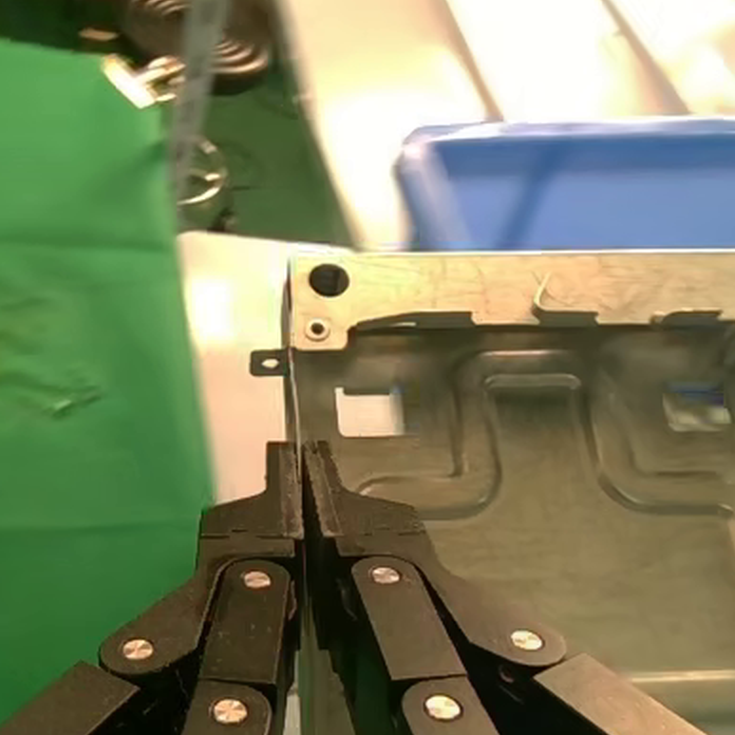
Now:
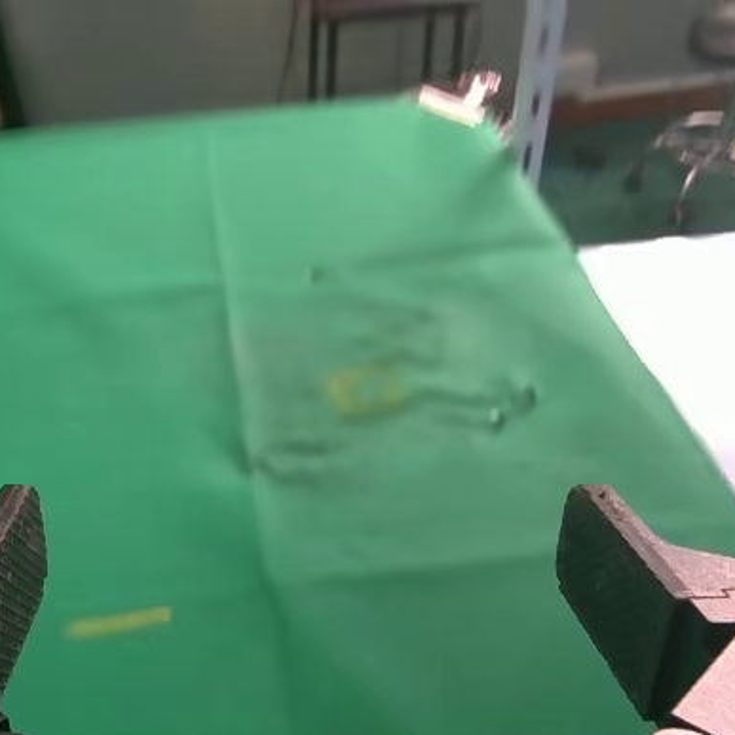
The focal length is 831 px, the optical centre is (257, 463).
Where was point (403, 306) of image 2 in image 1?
[19, 287]
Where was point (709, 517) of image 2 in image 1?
[188, 512]
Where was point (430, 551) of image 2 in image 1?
out of view
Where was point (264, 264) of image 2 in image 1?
out of view
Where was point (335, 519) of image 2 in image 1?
out of view
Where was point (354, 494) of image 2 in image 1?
out of view
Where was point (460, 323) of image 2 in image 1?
[62, 314]
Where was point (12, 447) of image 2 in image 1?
out of view
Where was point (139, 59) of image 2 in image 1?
out of view
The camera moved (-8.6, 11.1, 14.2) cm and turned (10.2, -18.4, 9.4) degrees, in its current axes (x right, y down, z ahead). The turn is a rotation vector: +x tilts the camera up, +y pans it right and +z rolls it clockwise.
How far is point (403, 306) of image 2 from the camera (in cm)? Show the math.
In image 1: (19, 287)
Lens distortion: small
Corrected for the turn = (19, 287) rotated by (-10.2, 18.4, -9.4) degrees = (281, 459)
Parallax in y = 459 − 306 = 153 px
Pixels from centre = 459 − 463 = -4 px
Depth = (focal length × move down − pixels from centre × move ahead) / parallax = (831 × 11.1 − (-4) × 14.2) / 153 = (9224.1 − (-56.8)) / 153 = 9280.9 / 153 = 60.7 cm
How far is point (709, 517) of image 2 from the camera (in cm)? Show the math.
In image 1: (188, 512)
Lens distortion: small
Corrected for the turn = (188, 512) rotated by (-10.2, 18.4, -9.4) degrees = (483, 656)
Parallax in x = 483 − 709 = -226 px
Pixels from centre = 483 − 257 = 226 px
Depth = (focal length × move right − pixels from centre × move ahead) / parallax = (831 × (-8.6) − 226 × 14.2) / (-226) = (-7146.6 − 3209.2) / (-226) = -10355.8 / (-226) = 45.8 cm
